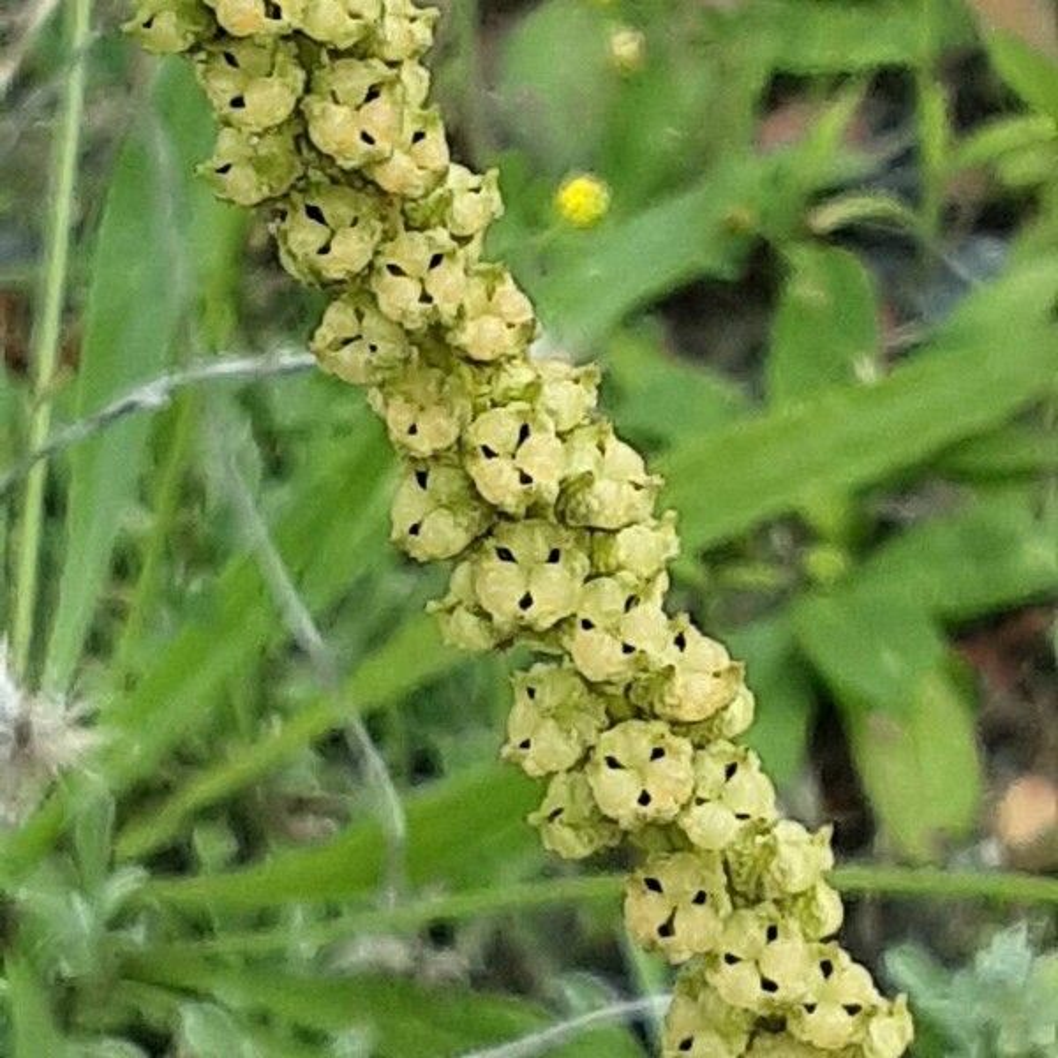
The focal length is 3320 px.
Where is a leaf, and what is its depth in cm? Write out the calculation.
Position in the image: (119, 364)
Edge pixels: (60, 686), (193, 94)
Apparent size = √((193 - 60)² + (686 - 94)²) = 607 px
Real size ≈ 4.5 cm
Depth = focal length × real size / apparent size = 3320 × 4.5 / 607 = 24.6 cm
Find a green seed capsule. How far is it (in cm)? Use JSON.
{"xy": [678, 905], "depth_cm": 16.8}
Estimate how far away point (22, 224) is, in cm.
28.5
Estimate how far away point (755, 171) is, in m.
0.272
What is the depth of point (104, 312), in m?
0.244
